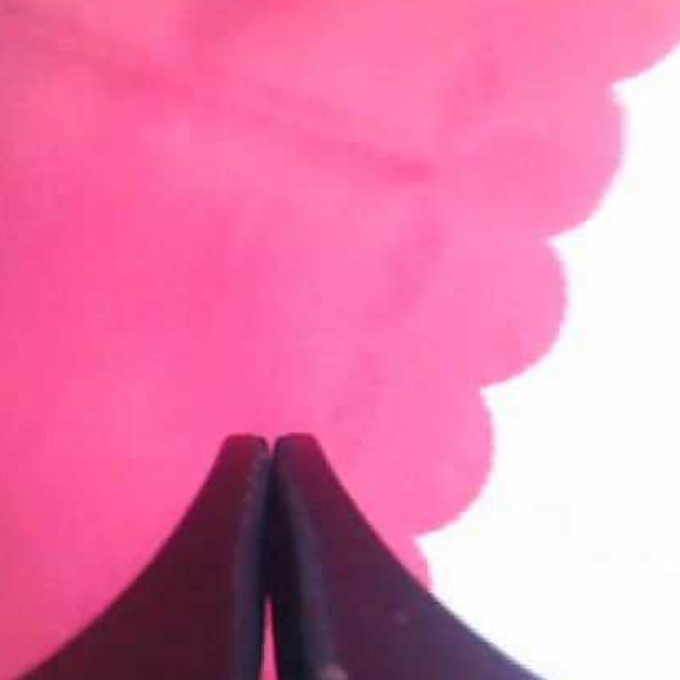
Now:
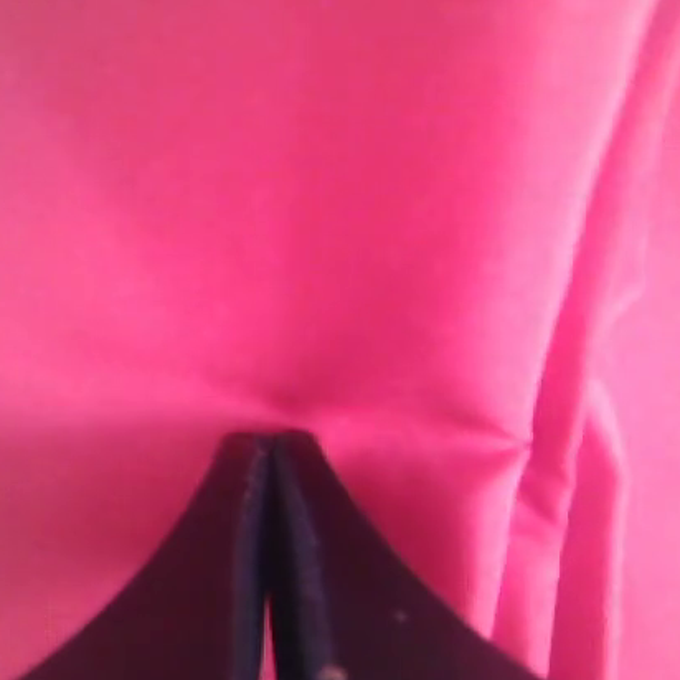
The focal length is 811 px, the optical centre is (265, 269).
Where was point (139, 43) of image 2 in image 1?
out of view
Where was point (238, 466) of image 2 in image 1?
on the gripper
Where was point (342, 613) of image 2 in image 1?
on the gripper
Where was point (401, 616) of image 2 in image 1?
on the gripper
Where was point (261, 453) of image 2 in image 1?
on the gripper
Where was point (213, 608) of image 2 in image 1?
on the gripper
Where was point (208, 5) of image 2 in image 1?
out of view
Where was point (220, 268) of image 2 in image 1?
out of view
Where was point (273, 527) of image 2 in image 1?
on the gripper
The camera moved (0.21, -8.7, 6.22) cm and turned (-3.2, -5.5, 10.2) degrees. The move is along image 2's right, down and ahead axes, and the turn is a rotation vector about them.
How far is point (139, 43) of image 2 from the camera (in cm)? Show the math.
Match in image 1: out of view, so can't triangulate
Estimated depth ≈ 12.1 cm
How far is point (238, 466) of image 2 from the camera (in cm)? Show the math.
Match in image 1: it moves with the camera, so can't triangulate
Estimated depth ≈ 10.3 cm
